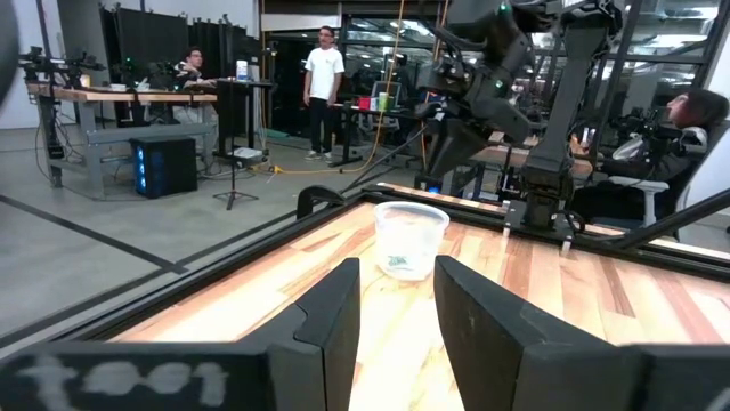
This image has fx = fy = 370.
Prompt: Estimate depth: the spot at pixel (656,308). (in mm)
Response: Somewhere near 496 millimeters.

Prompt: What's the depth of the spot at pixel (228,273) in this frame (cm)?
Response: 47.9 centimeters, roughly.

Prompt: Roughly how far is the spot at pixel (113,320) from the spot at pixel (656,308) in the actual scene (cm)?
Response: It's about 65.4 centimeters.

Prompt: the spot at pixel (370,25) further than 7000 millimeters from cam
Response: No

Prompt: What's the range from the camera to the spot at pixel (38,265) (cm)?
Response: Estimated at 194.1 centimeters.

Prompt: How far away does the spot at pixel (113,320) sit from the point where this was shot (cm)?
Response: Maybe 35.4 centimeters.

